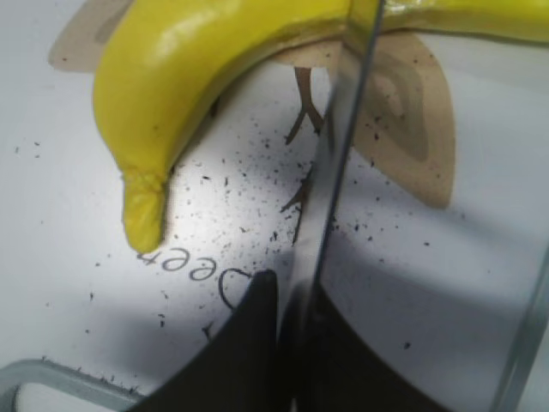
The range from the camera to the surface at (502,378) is 13.3 centimetres.
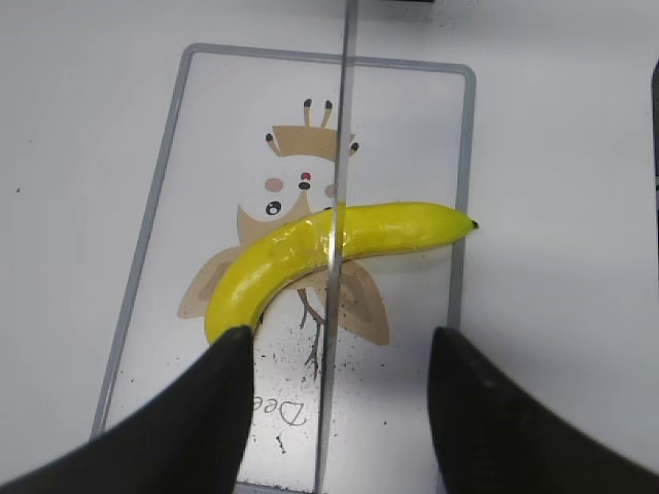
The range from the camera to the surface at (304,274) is 32.4 centimetres.
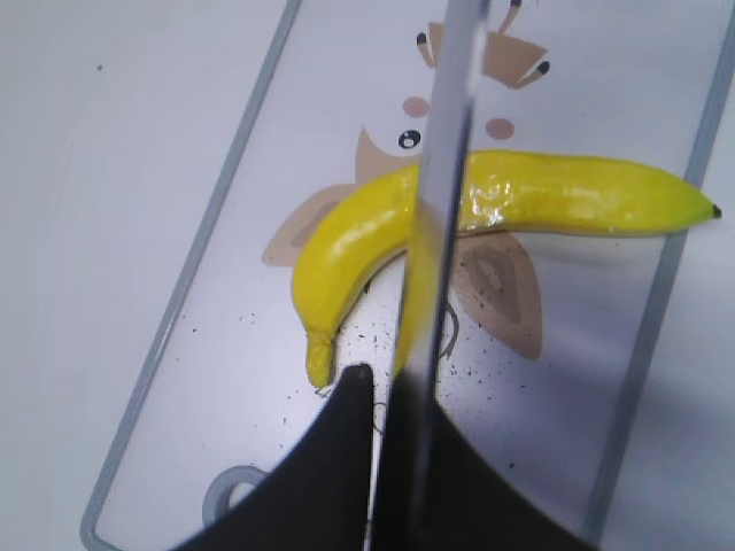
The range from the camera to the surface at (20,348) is 30.0 centimetres.
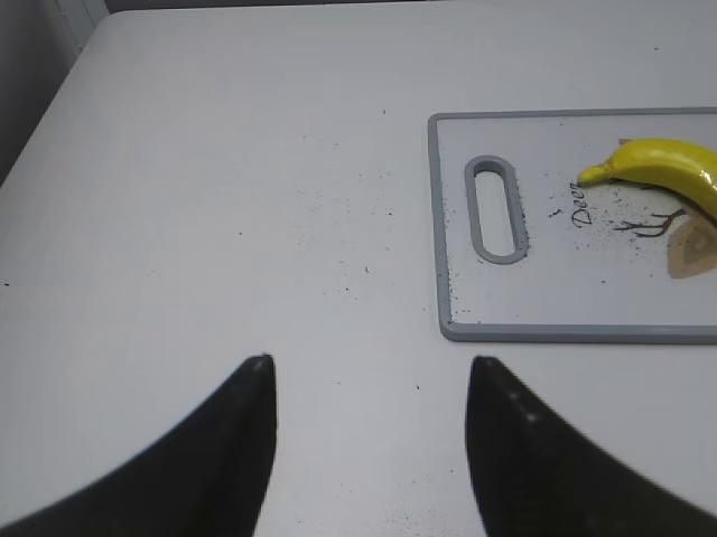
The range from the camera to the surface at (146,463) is 7.7 centimetres.
